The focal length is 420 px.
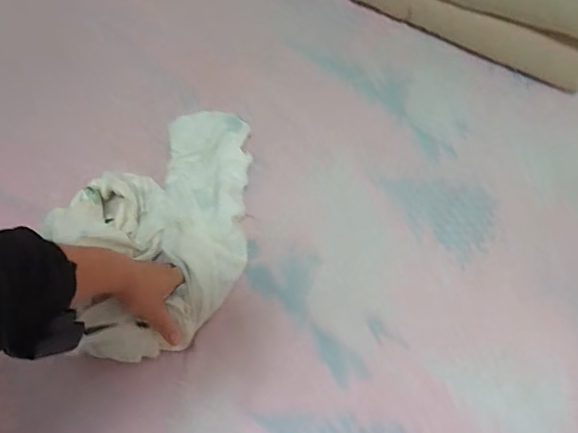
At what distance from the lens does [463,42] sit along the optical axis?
2.658 ft

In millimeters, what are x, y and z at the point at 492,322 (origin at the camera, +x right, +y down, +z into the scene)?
(291, 152, 619)

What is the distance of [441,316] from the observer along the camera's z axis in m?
0.61

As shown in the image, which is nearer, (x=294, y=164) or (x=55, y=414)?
(x=55, y=414)

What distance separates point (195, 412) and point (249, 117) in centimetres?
46.7

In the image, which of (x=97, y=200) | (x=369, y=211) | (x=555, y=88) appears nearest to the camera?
(x=97, y=200)

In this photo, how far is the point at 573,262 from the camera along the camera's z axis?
65.9 centimetres

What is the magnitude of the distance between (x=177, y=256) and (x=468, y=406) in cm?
43.5

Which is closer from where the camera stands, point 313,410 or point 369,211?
point 313,410

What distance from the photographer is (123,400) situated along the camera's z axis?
0.53 m

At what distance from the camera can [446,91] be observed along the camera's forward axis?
0.76 metres

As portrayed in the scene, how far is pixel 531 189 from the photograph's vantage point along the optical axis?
2.285ft

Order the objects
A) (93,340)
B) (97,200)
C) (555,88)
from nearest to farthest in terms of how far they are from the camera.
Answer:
(93,340) < (97,200) < (555,88)

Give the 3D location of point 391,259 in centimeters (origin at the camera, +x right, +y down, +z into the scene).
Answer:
(15.4, 6.4, 64.2)

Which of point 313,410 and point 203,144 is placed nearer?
point 313,410

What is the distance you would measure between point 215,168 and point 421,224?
1.087ft

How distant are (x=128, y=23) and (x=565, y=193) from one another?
870 mm

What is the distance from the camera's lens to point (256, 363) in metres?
0.56

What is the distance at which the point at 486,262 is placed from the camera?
0.65 metres

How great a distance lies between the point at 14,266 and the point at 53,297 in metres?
0.05

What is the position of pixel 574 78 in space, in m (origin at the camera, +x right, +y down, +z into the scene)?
(0.505, -0.245, 0.768)

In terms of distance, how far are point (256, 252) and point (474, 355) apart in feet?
1.11

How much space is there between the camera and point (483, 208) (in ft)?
2.23
